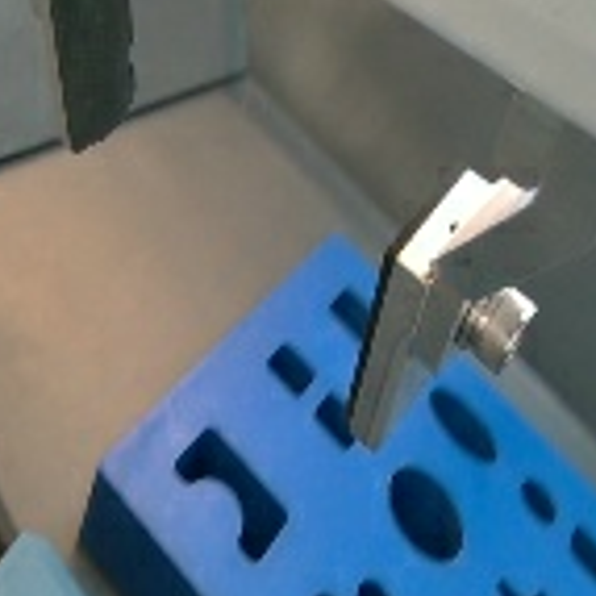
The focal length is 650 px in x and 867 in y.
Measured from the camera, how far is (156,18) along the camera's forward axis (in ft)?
1.742

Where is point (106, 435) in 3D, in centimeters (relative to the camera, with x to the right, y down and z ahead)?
(-10.4, 5.6, 34.0)

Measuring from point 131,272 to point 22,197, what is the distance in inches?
3.21

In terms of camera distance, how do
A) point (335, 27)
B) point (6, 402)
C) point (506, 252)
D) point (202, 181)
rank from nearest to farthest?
point (506, 252), point (6, 402), point (202, 181), point (335, 27)

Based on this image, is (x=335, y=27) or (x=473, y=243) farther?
(x=335, y=27)

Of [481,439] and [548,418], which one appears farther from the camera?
[548,418]

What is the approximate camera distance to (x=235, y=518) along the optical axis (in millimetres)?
287

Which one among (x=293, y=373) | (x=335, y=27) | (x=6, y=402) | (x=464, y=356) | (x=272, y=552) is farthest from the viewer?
(x=335, y=27)

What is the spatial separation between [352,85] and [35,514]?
1.294 ft

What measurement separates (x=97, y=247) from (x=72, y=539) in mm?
164

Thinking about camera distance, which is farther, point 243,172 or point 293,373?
point 243,172

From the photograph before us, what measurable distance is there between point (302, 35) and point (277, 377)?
301 mm

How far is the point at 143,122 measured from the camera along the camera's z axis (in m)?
0.514

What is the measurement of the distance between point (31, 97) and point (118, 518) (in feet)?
0.861

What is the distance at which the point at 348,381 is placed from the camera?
0.371 m

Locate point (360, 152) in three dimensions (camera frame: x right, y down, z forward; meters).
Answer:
(0.051, -0.093, 0.584)

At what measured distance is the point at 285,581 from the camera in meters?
0.281

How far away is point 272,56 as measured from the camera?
60.9 cm

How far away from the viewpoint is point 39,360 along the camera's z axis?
34.7 centimetres

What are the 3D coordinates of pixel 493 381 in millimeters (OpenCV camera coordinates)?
(146, 48, 520)

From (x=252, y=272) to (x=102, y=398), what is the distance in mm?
149

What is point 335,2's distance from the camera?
1.897 feet

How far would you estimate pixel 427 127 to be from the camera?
55.8 cm
